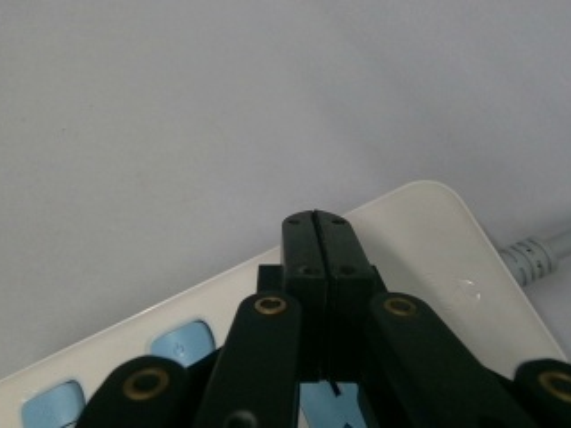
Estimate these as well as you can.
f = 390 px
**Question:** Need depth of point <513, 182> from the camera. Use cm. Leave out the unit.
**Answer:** 14

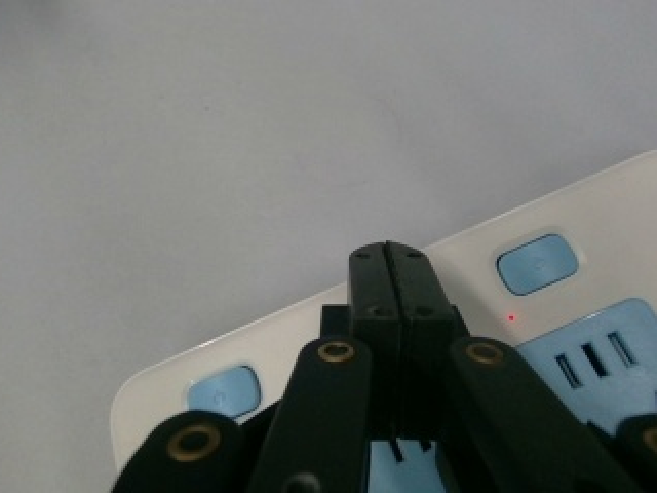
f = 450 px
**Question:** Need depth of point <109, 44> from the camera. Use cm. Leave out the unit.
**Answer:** 20

